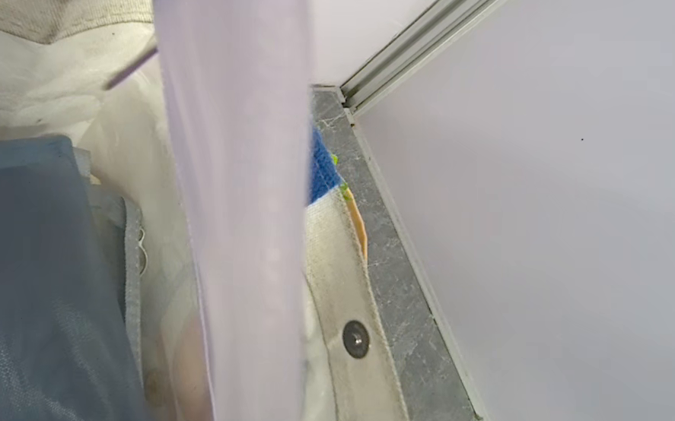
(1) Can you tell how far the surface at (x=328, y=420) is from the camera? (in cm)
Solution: approximately 19.6 cm
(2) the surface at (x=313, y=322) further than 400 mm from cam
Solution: no
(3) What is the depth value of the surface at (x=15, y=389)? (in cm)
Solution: approximately 15.7 cm
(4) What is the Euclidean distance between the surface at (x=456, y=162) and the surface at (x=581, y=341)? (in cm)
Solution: approximately 21.4 cm
